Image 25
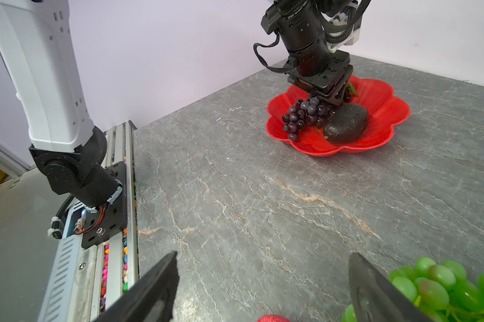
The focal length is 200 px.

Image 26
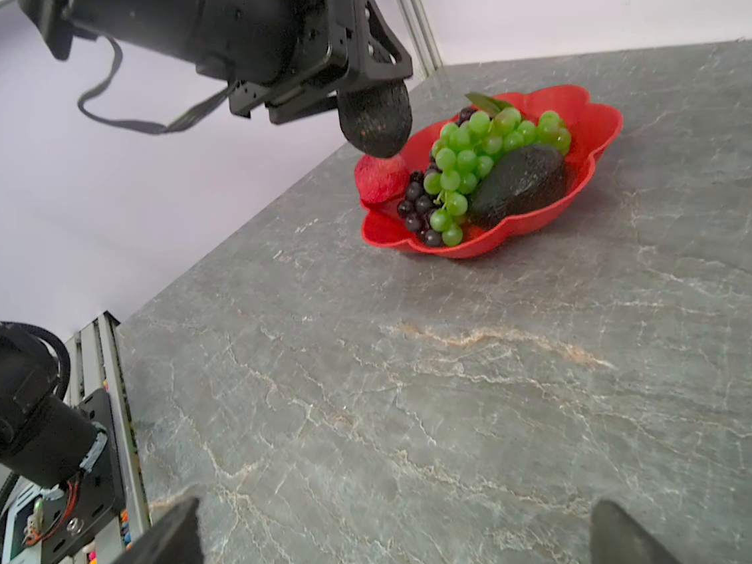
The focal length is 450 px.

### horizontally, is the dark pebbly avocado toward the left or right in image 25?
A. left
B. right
B

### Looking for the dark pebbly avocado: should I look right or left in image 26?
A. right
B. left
A

